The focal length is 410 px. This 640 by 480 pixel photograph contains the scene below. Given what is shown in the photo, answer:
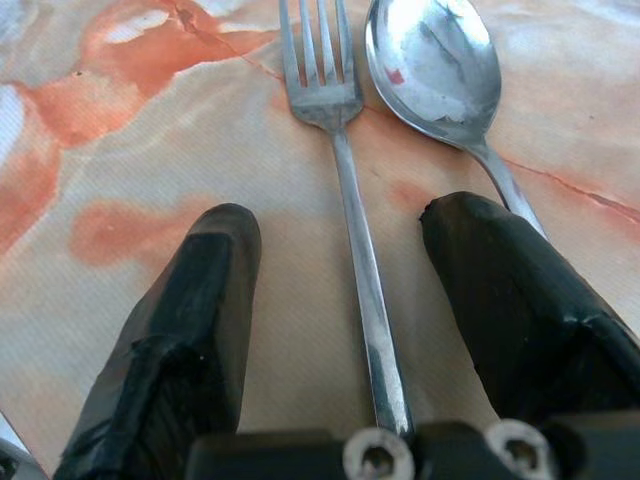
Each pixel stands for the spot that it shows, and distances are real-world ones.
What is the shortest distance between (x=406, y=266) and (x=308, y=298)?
0.084 ft

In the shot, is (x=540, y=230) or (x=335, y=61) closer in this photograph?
(x=540, y=230)

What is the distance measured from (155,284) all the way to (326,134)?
67mm

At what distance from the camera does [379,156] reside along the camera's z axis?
11.5cm

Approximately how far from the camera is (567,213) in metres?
0.107

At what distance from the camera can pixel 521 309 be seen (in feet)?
0.212

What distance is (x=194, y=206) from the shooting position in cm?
10.8

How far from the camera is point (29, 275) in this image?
0.099m

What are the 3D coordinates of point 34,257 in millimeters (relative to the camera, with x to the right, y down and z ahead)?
(-73, 4, 102)

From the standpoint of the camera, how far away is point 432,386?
8.7 cm

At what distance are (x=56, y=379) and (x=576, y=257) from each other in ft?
0.414

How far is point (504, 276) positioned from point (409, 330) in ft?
0.095

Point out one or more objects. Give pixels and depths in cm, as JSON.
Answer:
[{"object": "spoon", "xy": [430, 60], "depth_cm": 11.8}, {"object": "fork", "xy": [335, 100], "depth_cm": 12.4}]

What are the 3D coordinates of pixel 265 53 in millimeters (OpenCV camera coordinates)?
(-18, -64, 136)

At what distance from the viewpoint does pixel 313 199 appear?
11.0 centimetres

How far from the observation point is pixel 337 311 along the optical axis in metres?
0.094

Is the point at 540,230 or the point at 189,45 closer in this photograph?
the point at 540,230

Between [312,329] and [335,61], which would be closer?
[312,329]
